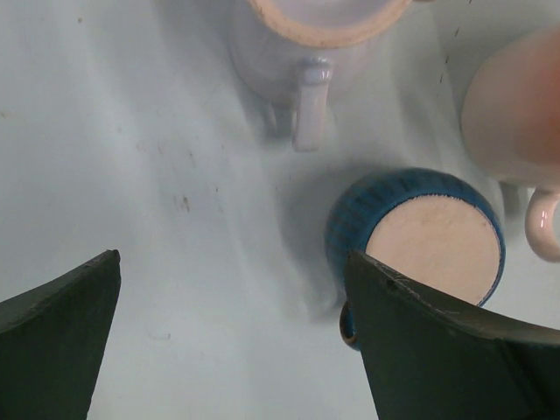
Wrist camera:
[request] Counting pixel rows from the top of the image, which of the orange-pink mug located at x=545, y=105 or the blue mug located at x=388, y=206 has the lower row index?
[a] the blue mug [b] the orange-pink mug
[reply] b
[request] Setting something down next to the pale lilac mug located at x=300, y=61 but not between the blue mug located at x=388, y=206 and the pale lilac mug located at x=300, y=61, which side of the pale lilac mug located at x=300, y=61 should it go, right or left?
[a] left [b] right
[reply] a
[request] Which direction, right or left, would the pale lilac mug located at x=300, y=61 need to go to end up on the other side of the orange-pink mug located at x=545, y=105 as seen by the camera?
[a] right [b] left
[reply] a
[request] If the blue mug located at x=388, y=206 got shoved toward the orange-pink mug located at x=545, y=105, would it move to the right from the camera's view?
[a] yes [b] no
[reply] a
